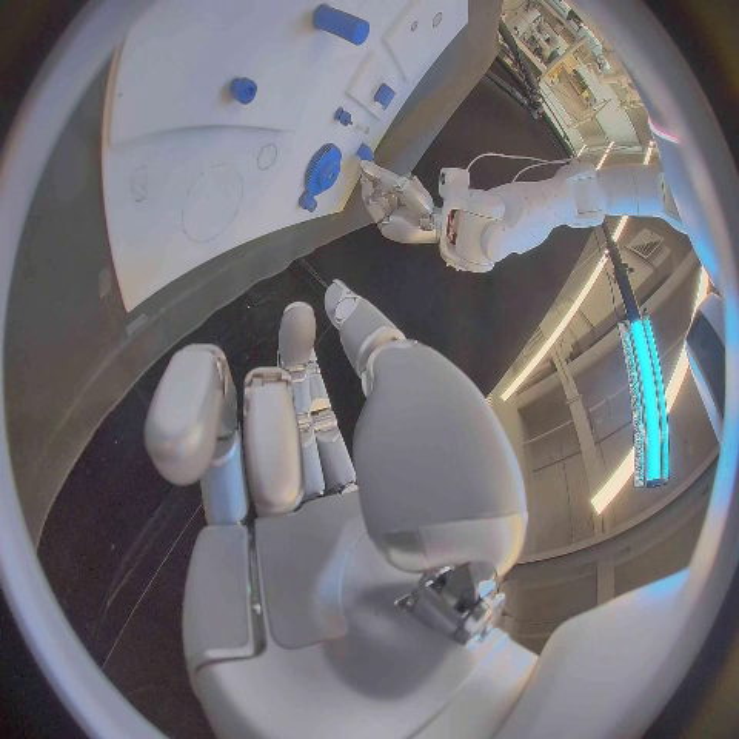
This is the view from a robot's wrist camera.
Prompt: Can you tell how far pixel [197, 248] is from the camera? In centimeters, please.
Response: 14.6

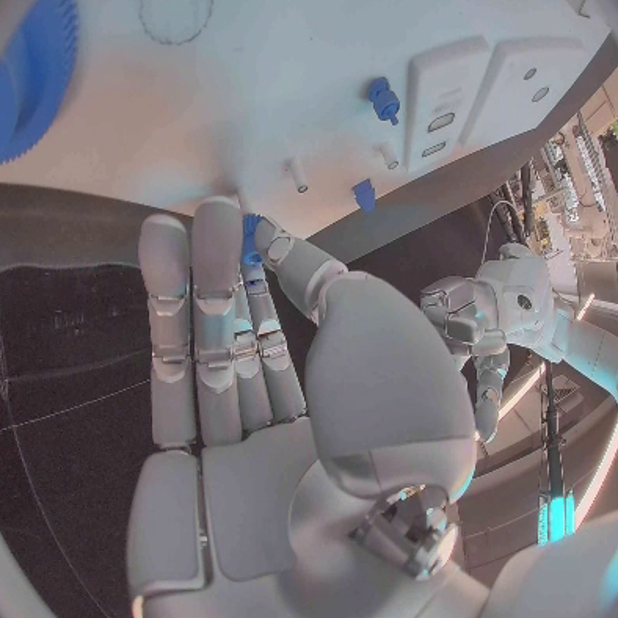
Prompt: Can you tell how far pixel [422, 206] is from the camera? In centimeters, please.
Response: 34.9

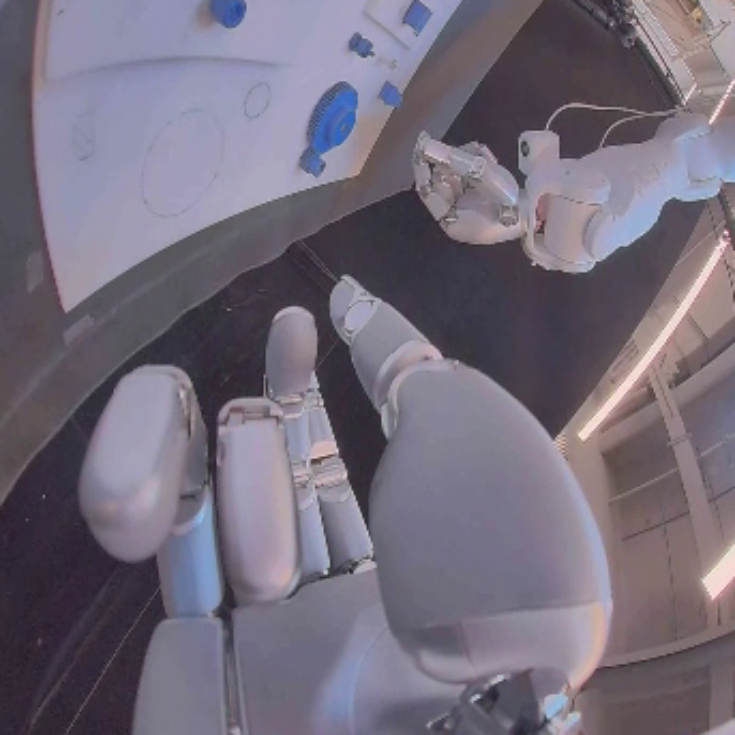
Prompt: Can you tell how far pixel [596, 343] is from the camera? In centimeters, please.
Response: 98.6

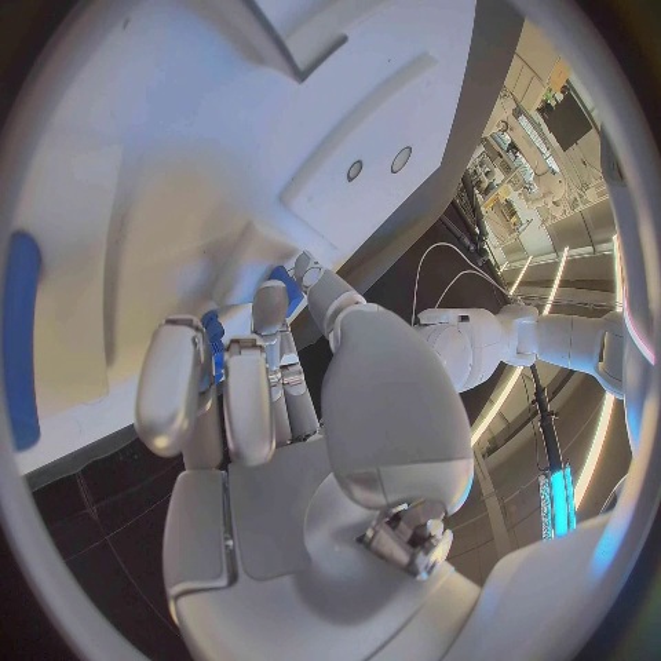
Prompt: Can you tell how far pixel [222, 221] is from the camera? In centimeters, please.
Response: 7.2

